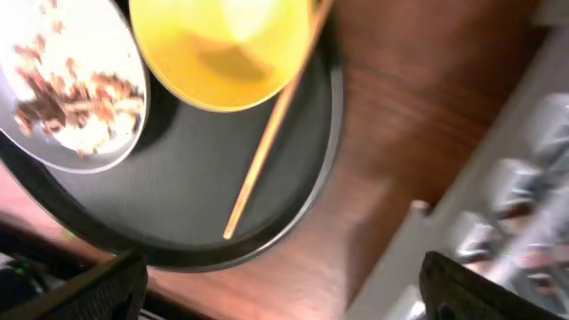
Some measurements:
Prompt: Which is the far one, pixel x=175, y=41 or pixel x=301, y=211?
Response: pixel x=301, y=211

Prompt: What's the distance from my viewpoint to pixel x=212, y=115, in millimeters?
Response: 258 millimeters

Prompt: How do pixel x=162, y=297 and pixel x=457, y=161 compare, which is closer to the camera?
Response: pixel x=457, y=161

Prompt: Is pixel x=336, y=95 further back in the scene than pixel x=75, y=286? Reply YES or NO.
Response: YES

